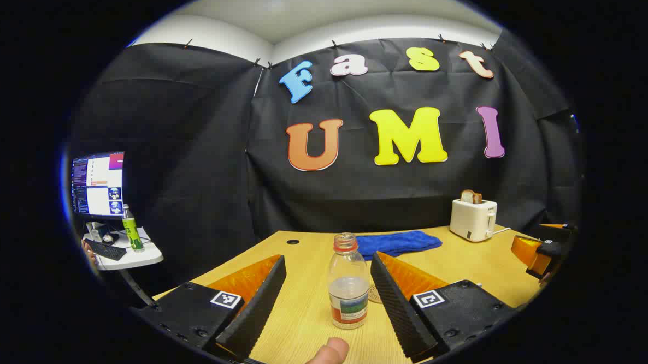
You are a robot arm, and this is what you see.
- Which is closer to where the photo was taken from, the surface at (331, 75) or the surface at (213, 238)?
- The surface at (213, 238)
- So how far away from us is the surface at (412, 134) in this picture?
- 661 mm
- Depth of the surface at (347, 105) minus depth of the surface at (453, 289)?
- 708 mm
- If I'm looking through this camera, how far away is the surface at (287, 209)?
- 824 mm
